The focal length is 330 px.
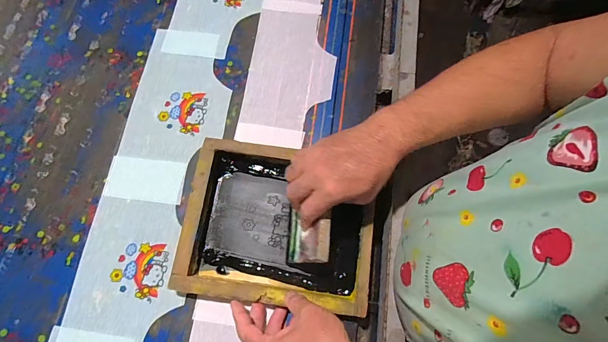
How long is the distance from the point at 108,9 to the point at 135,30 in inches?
3.03

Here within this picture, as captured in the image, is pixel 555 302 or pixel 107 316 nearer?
pixel 555 302

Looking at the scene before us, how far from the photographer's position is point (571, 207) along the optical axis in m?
0.254

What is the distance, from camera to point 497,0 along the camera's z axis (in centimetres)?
164.0

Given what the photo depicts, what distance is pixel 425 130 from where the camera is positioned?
381 millimetres

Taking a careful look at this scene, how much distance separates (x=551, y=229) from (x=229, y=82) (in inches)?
19.82

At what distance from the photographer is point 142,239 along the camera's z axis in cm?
49.9

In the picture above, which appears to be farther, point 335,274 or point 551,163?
point 335,274

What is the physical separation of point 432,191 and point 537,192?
6.40 inches

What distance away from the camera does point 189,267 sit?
1.513ft

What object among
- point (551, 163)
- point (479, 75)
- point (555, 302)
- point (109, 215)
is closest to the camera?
point (555, 302)

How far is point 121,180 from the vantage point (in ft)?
1.727

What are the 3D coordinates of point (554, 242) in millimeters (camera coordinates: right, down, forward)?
(197, 56, 259)

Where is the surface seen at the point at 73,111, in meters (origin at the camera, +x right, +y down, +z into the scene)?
(-0.398, -0.102, 0.567)

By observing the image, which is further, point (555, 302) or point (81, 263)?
point (81, 263)

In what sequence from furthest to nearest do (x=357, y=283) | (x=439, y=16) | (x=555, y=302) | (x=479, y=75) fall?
(x=439, y=16) > (x=357, y=283) > (x=479, y=75) > (x=555, y=302)

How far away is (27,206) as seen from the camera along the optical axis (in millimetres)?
514

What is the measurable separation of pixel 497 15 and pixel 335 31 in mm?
1473

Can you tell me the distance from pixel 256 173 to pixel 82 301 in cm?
30.9

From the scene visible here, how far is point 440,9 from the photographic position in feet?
5.673

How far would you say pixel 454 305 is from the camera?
33.1cm

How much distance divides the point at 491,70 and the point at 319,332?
35.6 cm

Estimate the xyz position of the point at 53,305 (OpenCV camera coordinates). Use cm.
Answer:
(-36.1, 19.3, 47.3)
